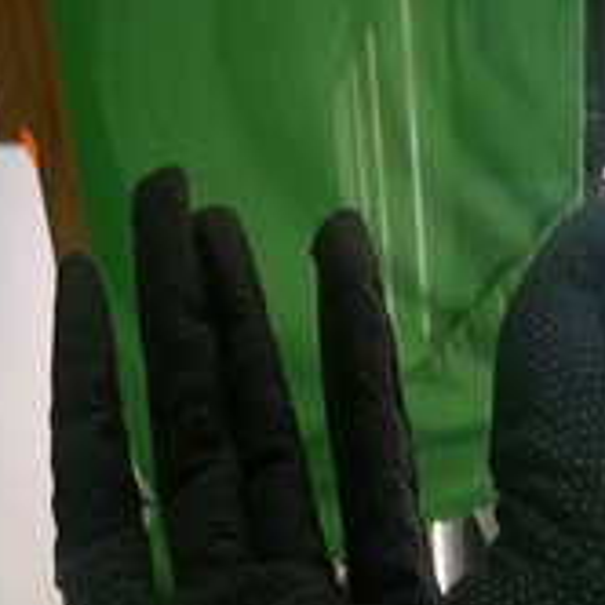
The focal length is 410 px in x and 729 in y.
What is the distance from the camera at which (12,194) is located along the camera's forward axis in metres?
0.328

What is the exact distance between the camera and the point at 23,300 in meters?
0.327

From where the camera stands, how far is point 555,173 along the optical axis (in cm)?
151.2

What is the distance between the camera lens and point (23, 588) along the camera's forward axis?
286mm

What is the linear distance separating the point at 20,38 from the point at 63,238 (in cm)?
10.8

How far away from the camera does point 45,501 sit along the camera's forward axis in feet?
1.050

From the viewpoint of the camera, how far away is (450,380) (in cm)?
164.1

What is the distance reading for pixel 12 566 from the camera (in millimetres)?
279

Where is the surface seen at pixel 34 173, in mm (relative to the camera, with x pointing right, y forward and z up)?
(-246, 361, 67)

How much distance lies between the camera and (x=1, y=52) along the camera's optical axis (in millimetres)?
337

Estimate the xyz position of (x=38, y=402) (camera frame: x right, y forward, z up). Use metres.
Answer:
(-0.224, 0.328, -0.047)

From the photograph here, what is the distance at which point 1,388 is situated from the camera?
0.951 ft

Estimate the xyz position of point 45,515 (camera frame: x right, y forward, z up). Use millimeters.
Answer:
(-212, 318, -99)
